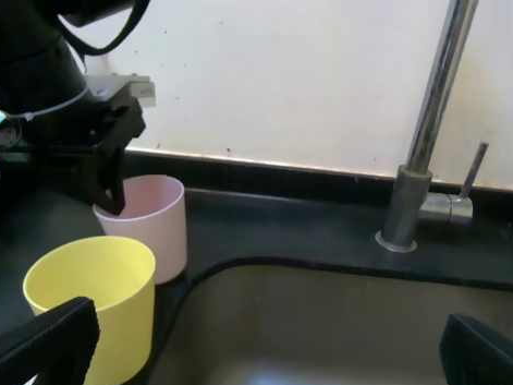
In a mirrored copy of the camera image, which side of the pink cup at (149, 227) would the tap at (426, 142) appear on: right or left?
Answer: left
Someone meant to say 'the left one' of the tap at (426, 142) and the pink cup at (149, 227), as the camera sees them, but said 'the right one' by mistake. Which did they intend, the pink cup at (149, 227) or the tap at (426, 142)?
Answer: the pink cup
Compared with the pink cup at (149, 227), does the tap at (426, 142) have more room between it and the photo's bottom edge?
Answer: yes
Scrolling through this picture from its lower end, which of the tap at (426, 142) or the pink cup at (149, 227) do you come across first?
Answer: the pink cup
